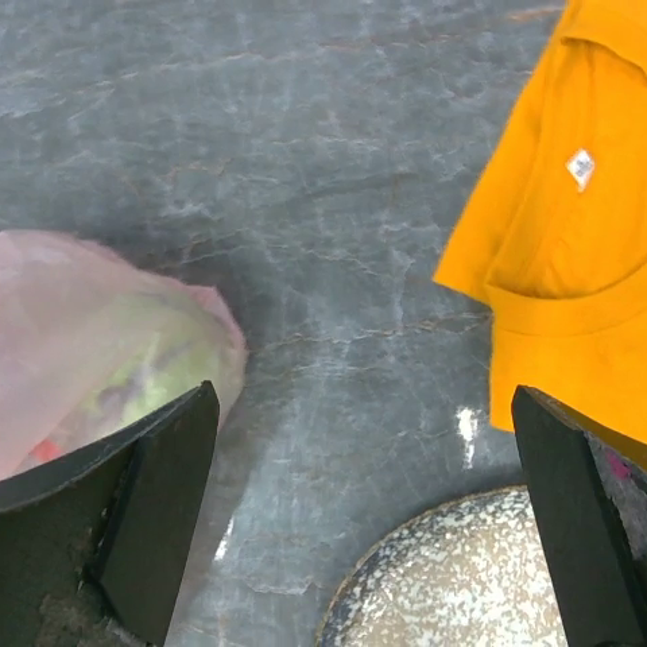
Is the round glittery silver dish seen at x=458, y=576 farther from the right or left edge of the photo? Answer: Left
To get the round glittery silver dish seen at x=458, y=576 more centred, should the arm rotate the camera a bit left? Answer: No
